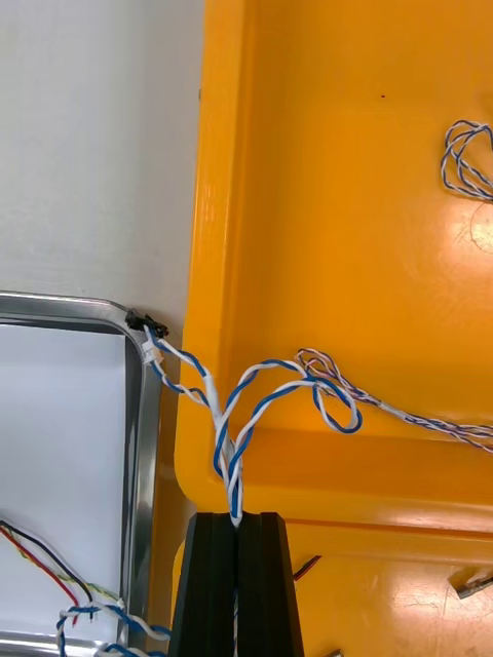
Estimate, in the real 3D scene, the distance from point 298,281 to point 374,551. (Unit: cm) around 14.6 centimeters
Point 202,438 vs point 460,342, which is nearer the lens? point 202,438
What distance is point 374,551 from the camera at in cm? around 19.3 centimeters
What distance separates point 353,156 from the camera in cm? around 23.2 centimeters
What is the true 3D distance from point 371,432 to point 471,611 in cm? around 14.3 centimeters
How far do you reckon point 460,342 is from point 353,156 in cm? around 12.8 centimeters
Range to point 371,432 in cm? around 25.1 centimeters
